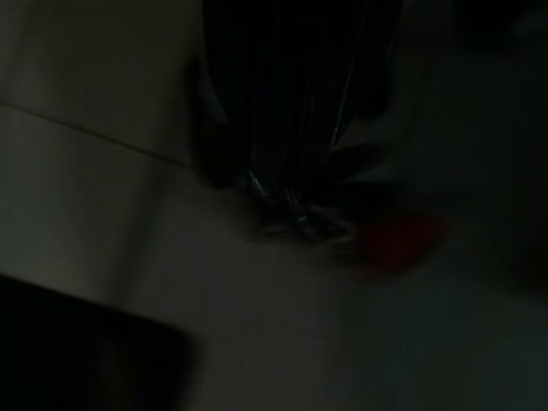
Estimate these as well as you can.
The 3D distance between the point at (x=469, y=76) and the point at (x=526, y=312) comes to 42.0 centimeters.
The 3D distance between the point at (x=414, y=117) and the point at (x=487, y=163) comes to 15.4 centimeters.
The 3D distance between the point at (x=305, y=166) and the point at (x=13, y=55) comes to 70.0 centimeters.
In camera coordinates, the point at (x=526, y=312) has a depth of 78.5 centimeters.
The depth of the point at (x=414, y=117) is 77.0 centimeters.
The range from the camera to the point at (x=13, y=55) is 63.0 centimeters.
